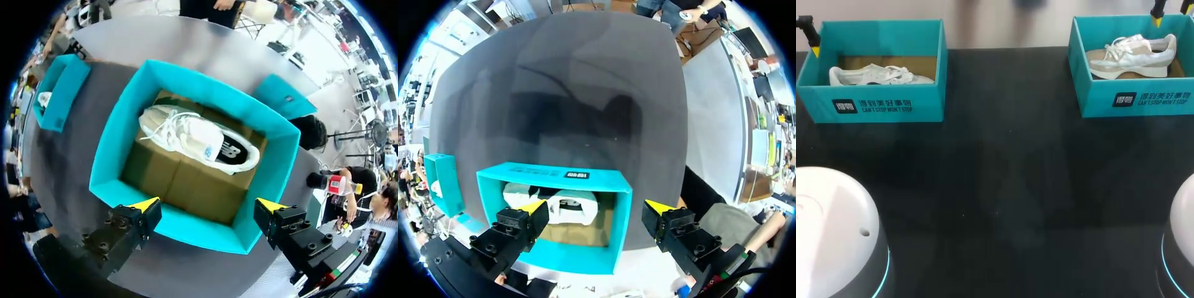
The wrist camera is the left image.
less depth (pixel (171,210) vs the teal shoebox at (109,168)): the teal shoebox at (109,168)
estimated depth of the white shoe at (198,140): 25.4 cm
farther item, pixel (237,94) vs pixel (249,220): pixel (249,220)
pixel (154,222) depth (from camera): 9.4 cm
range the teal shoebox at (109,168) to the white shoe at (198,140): 22.3 cm
